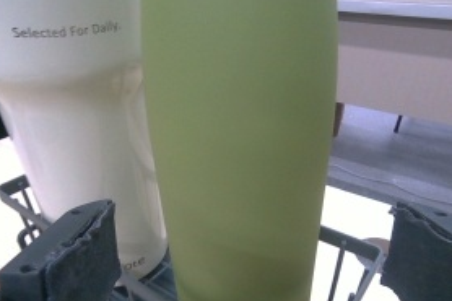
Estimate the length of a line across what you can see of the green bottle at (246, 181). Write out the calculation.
Actual size ≈ 6.2 cm
Edges: (160, 181), (324, 181)
Apparent size = 324 − 160 = 164 px
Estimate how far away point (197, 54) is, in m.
0.10
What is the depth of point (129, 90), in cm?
17.2
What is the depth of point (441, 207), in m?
1.47
